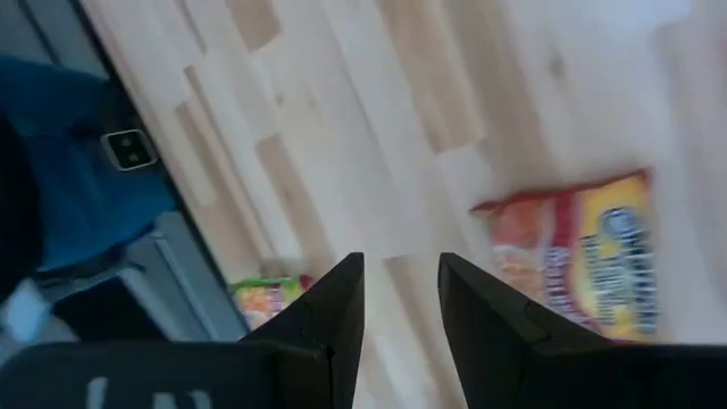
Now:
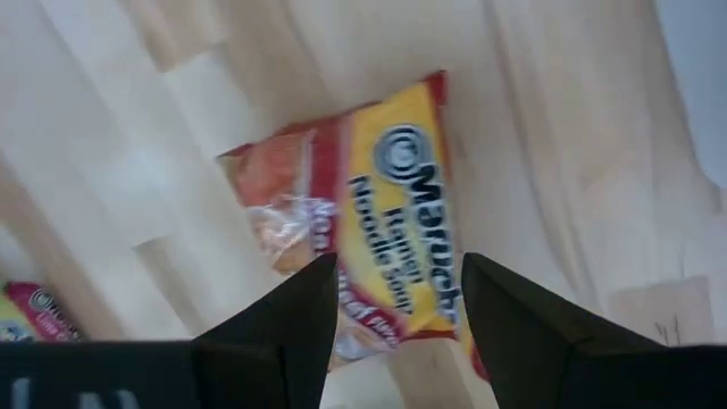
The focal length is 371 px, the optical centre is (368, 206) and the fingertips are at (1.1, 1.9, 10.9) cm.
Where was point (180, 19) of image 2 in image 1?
[456, 123]
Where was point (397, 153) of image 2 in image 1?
[617, 223]
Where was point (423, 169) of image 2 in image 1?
[636, 234]
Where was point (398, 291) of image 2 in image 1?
[606, 308]
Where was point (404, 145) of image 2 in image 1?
[623, 219]
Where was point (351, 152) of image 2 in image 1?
[583, 219]
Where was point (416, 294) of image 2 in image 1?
[619, 312]
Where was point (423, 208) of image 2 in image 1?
[634, 258]
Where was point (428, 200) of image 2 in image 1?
[639, 253]
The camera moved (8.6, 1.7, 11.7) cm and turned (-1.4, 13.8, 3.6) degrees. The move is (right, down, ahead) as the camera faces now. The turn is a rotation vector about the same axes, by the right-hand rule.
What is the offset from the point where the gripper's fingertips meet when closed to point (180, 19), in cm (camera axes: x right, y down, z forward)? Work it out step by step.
In image 1: (456, 123)
Lens distortion: small
Corrected for the turn = (456, 123) rotated by (1.4, -13.8, -3.6) degrees = (360, 113)
Parallax in x = 360 − 180 = 180 px
Pixels from centre = 360 − 368 = -8 px
Depth = (focal length × move right − pixels from centre × move ahead) ÷ parallax = (371 × 8.6 − (-8) × 11.7) ÷ 180 = (3190.6 − (-93.6)) ÷ 180 = 3284.2 ÷ 180 = 18.2 cm
Right of the camera ≈ -9.4 cm
Down from the camera ≈ -9.3 cm
Offset = (right, down, depth) − fingertips = (-9.4, -9.3, 18.2) − (1.1, 1.9, 10.9) = (-10.5, -11.2, 7.3) cm
Between the fingers? no
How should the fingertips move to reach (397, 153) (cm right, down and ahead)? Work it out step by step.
In image 1: (617, 223)
Lens distortion: small
Corrected for the turn = (617, 223) rotated by (1.4, -13.8, -3.6) degrees = (504, 201)
Parallax in x = 504 − 397 = 107 px
Pixels from centre = 504 − 368 = 136 px
Depth = (focal length × move right − pixels from centre × move ahead) ÷ parallax = (371 × 8.6 − 136 × 11.7) ÷ 107 = (3190.6 − 1591.2) ÷ 107 = 1599.4 ÷ 107 = 14.9 cm
Right of the camera = (x − centre x) × depth ÷ focal length = (397 − 368) × 14.9 ÷ 371 = 1.2 cm
Down from the camera = (y − centre y) × depth ÷ focal length = (153 − 206) × 14.9 ÷ 371 = -2.1 cm
Offset = (right, down, depth) − fingertips = (1.2, -2.1, 14.9) − (1.1, 1.9, 10.9) = (0.1, -4.0, 4.0) cm
Between the fingers? no
